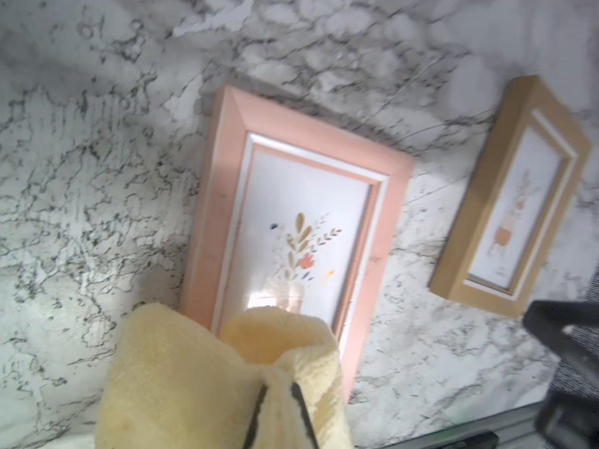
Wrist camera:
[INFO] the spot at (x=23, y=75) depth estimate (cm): 11.7
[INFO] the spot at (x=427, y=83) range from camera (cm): 23.4
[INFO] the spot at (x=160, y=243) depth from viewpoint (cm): 16.2
